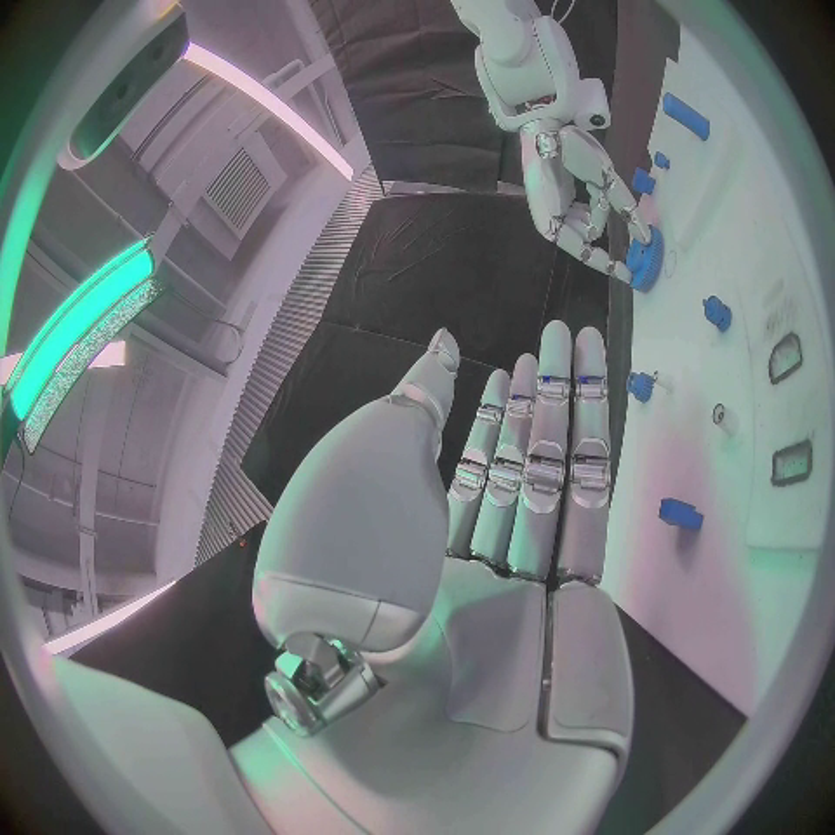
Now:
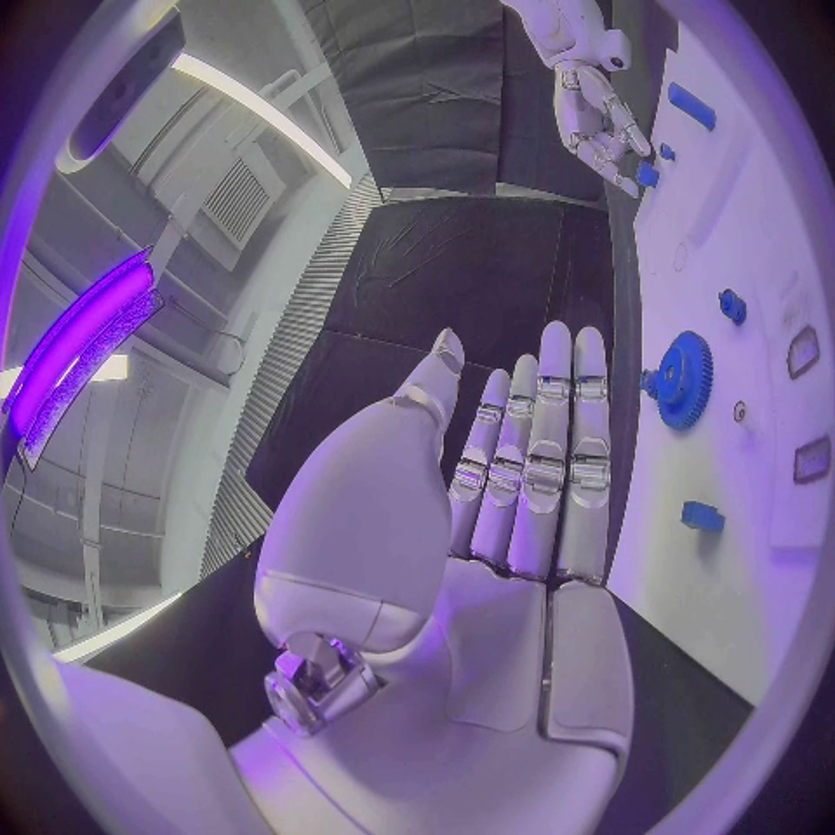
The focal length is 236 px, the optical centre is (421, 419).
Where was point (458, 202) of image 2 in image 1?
[459, 198]
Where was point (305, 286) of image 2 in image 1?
[304, 276]
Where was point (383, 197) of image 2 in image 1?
[384, 190]
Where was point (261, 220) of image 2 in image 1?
[262, 209]
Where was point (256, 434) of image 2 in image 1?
[253, 423]
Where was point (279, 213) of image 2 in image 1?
[280, 202]
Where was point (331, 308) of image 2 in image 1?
[330, 300]
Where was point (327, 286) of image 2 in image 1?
[327, 277]
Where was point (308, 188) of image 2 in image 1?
[310, 179]
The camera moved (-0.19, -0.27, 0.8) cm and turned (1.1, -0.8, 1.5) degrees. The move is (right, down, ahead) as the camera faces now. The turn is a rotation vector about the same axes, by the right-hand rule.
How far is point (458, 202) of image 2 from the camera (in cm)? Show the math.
Match in image 1: (459, 198)
Lens distortion: too large to triangulate
Depth by eye ≈ 109.5 cm
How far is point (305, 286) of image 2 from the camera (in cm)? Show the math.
Match in image 1: (304, 276)
Lens distortion: too large to triangulate
Depth by eye ≈ 156.9 cm
